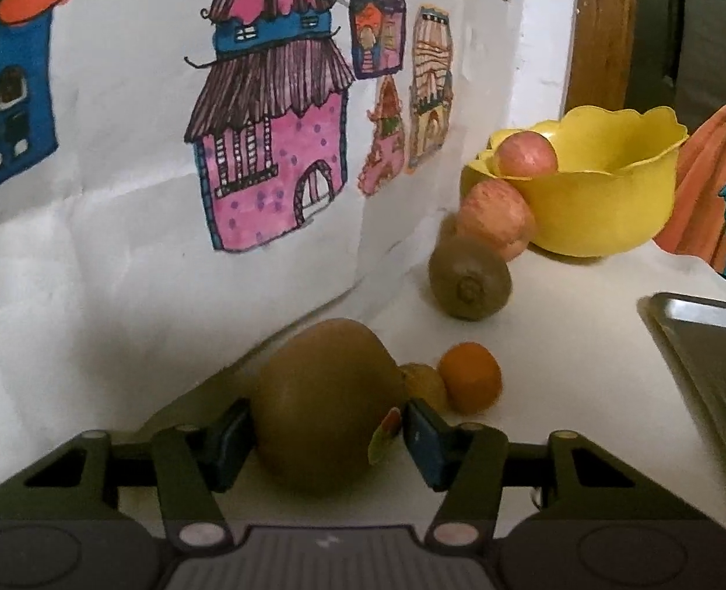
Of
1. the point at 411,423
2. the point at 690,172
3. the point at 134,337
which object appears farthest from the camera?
the point at 690,172

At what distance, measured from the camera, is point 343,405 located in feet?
0.425

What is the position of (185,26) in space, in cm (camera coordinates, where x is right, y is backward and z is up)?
(-4.7, -9.5, 7.4)

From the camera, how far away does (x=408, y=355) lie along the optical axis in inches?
9.15

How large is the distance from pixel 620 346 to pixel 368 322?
181mm

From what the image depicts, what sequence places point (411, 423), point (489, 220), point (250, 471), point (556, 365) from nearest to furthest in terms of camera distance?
1. point (411, 423)
2. point (250, 471)
3. point (556, 365)
4. point (489, 220)

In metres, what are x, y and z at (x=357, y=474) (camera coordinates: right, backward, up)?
(-0.001, -0.134, -0.059)

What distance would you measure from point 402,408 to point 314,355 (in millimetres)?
36

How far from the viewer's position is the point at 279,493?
14.9cm

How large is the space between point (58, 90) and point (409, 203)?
21.4 centimetres

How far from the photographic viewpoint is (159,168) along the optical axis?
0.352 ft

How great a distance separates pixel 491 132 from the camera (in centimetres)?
43.6

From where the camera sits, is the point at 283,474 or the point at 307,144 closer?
the point at 283,474

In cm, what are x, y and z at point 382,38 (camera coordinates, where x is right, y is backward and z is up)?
(1.1, -17.4, 11.8)

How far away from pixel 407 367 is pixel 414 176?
0.126 m

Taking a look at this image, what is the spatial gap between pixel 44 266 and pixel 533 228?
1.095 feet

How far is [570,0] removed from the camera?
1.323ft

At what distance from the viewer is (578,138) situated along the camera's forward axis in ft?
1.369

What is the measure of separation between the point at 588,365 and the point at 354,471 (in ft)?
0.597

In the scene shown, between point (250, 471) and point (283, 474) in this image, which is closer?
point (283, 474)

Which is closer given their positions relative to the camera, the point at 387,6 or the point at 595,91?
the point at 387,6

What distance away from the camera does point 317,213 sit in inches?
6.85

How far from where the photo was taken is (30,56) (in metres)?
0.063
